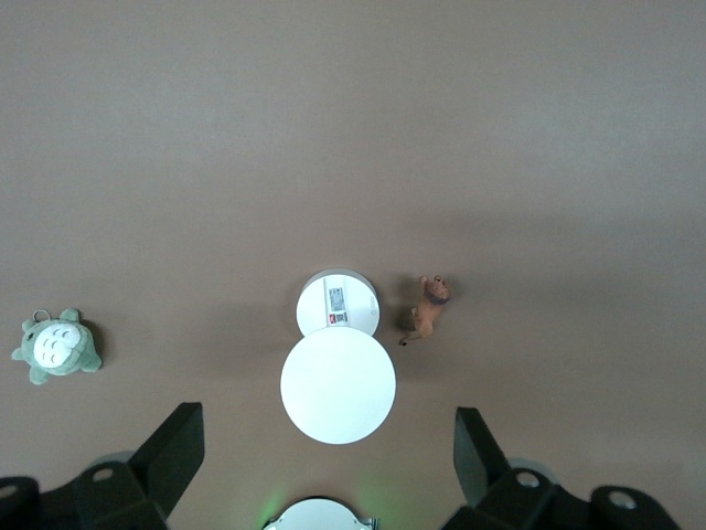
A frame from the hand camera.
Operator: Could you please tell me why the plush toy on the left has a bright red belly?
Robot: Its belly is actually white.
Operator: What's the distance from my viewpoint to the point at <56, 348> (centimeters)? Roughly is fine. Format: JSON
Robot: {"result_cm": 58}
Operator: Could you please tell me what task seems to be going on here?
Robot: The gripper seems to be positioned over a few small objects on a flat surface, perhaps to pick one up.
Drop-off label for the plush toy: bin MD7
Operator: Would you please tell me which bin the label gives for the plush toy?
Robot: The label gives bin MD7 for the plush toy.
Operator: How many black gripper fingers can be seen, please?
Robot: There are two black gripper fingers in view.
